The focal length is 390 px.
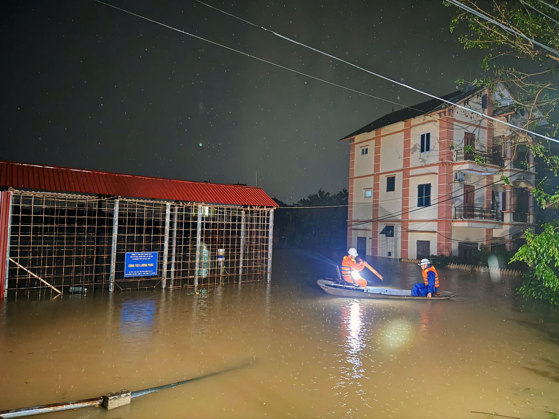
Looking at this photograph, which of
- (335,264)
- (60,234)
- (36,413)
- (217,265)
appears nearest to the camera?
(36,413)

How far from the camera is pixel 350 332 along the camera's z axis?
33.1ft

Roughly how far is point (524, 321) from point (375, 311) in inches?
175

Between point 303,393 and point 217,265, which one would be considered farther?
point 217,265

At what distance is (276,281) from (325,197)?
42616 millimetres

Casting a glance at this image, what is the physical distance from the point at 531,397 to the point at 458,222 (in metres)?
25.2

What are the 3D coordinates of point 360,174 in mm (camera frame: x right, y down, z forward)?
(7781, -3330, 37406)

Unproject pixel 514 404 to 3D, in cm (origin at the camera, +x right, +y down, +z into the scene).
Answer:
(371, 308, 617)

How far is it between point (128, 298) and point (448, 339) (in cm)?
1034

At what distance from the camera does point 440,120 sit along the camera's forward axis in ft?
99.1

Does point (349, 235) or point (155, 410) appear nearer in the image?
point (155, 410)

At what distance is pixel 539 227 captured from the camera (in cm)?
3300

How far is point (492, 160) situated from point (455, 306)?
22.7 meters

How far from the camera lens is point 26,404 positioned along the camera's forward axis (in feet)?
18.5

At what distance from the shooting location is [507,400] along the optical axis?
6.29m

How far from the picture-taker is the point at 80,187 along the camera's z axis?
1358 cm

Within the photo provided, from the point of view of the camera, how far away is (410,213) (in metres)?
32.2

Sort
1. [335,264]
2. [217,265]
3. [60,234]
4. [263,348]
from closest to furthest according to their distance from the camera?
[263,348] < [60,234] < [217,265] < [335,264]

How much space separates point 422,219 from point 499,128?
30.3ft

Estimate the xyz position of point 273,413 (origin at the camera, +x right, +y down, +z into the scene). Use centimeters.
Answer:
(-8, 293, 561)

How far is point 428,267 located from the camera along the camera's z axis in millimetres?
14508

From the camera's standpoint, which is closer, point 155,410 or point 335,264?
point 155,410

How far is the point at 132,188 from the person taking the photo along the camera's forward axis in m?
14.7
